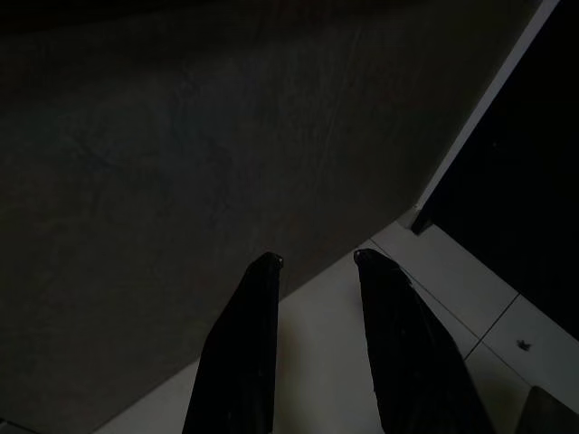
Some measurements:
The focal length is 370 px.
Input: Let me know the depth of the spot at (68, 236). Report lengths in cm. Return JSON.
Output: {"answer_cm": 31.1}
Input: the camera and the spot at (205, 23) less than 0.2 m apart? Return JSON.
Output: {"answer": false}
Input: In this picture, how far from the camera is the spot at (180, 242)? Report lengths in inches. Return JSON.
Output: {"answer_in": 16.6}
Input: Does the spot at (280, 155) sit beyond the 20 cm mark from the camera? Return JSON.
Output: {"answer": true}
